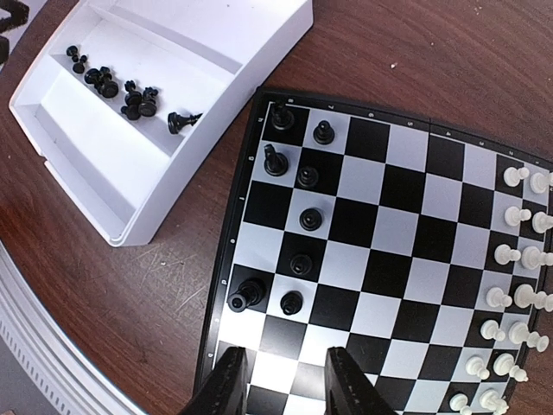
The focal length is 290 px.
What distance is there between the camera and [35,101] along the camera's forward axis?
27.4 centimetres

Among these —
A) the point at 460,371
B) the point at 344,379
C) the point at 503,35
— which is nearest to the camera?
the point at 344,379

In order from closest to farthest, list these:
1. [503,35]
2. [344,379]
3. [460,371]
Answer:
[344,379], [460,371], [503,35]

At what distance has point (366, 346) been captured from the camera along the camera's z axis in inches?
7.61

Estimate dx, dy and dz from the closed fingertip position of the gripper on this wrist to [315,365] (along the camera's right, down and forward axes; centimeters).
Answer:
(2.5, 6.5, 10.5)

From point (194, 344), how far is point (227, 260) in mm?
88

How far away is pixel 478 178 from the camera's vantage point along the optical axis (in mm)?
194

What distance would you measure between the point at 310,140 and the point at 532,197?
0.197m

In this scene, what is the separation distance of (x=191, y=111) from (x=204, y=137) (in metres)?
0.045

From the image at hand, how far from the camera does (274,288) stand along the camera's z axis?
207 millimetres

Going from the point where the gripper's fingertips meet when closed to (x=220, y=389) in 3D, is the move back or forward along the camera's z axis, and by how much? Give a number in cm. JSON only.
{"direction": "back", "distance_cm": 2.6}

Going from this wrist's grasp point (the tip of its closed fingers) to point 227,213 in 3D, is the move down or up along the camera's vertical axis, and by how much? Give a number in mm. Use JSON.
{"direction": "up", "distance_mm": 49}

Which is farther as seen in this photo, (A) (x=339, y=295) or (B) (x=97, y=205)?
(B) (x=97, y=205)

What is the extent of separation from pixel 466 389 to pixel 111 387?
341 millimetres

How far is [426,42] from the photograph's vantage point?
0.741 feet

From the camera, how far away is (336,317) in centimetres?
19.9

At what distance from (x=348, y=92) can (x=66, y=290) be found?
13.66 inches

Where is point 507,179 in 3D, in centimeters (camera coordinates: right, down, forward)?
(18.3, -2.1, 18.7)

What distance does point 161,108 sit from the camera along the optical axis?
0.816 ft

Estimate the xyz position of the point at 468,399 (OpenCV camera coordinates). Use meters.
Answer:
(0.159, 0.164, 0.174)

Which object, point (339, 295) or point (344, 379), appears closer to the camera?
point (344, 379)

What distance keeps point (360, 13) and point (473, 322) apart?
294mm

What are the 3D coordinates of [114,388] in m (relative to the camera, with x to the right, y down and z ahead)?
(-0.176, 0.194, 0.234)

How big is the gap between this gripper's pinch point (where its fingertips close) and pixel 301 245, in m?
0.119

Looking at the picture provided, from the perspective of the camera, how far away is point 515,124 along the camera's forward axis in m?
0.207

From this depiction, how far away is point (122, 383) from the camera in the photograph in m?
0.233

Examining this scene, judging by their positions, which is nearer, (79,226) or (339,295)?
(339,295)
